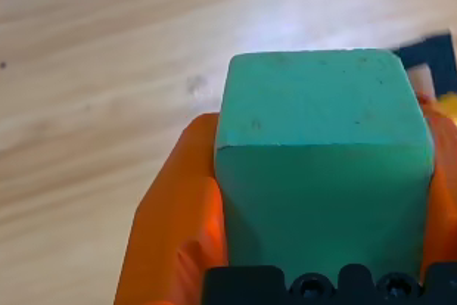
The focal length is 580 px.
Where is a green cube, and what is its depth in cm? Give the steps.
Location: (322, 153)
Opposite edges: (215, 169), (433, 162)
Size in pixels = sqrt((433 - 215)^2 + (169 - 162)^2) = 218 px
True size: about 4.1 cm
Distance from the camera = focal length * true size / size in pixels = 580 * 4.1 / 218 = 10.9 cm
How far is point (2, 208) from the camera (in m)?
0.39
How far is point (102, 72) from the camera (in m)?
0.38
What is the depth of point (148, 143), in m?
0.39
